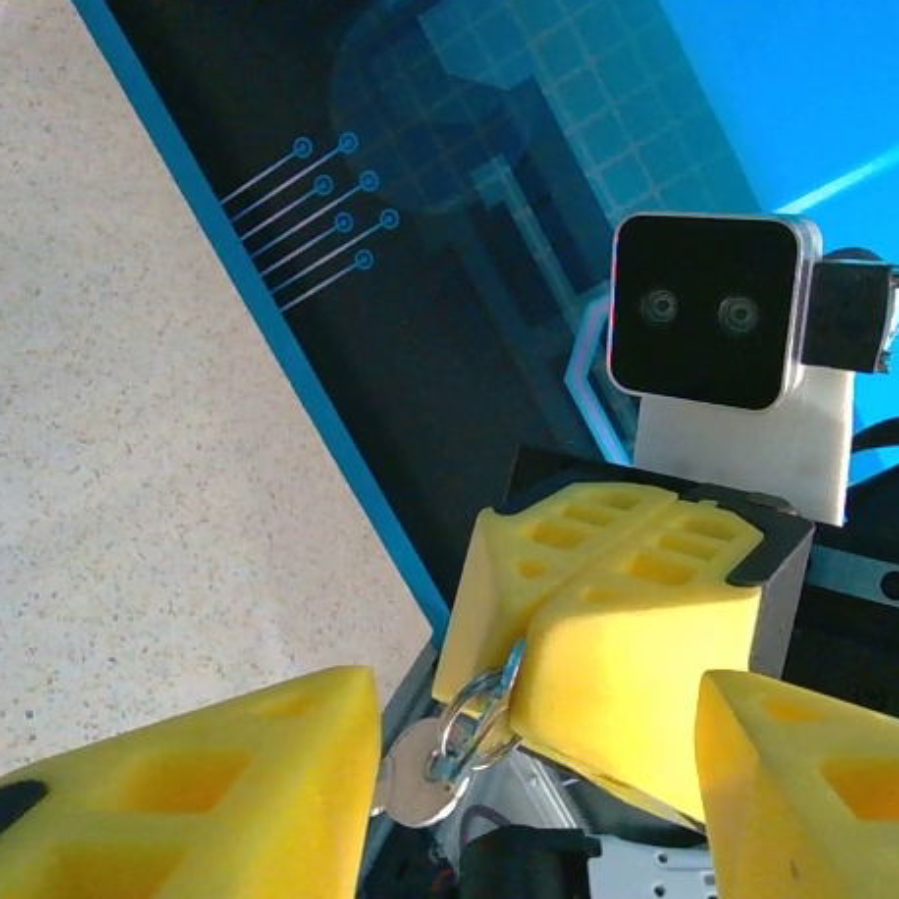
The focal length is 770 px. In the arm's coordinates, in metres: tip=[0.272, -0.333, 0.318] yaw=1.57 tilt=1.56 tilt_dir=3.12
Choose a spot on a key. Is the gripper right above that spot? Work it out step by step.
Key: pixel (411, 795)
Where the gripper would land: (505, 720)
Offset right in the image ≈ 0.005 m (measured parallel to the ground, though from here the point appears left of the landing spot)
Offset up in the image ≈ -0.002 m
Image right, in the arm's axes = (cos(yaw), sin(yaw)) = (cos(1.57), sin(1.57)) = (0.001, 1.000)
Image up, in the arm's axes = (-sin(yaw), cos(yaw)) = (-1.000, 0.001)
Move = offset right × image right + offset up × image up = 0.005 × (0.001, 1.000) + (-0.002) × (-1.000, 0.001) = (0.002, 0.005) m
New position = tip + move = (0.272, -0.333) + (0.002, 0.005) = (0.274, -0.328) m
Length of the move = √(0.002² + 0.005²) = 0.005 m
Lined up (within 0.02 m)? 0.005 < 0.02, so yes
